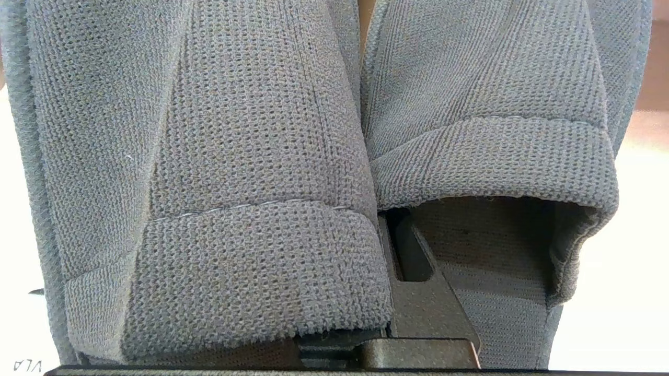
What's the z-distance of the spot at pixel 595,262 from the camera? Use inches. Just the number. -> 29.0
Estimate the distance that separates the spot at pixel 609,263 and the spot at pixel 595,262. Use inches. Just the number. -> 1.3
How far off is the spot at pixel 647,160 from whoever took this picture? Use inches. Just the number. -> 34.0
Please report the distance between the lens and the spot at pixel 599,268. Use inches. Just the number. -> 28.8
Let me know whether the spot at pixel 636,279 is farther from the camera than 60 inches. Yes or no? -> no
depth of the spot at pixel 624,335
Use inches. Just the number. -> 26.5
Depth estimate for the spot at pixel 642,256, please. Use inches. Just the number. -> 29.6
please estimate depth for the spot at pixel 609,263
Use inches. Just the number. -> 29.0
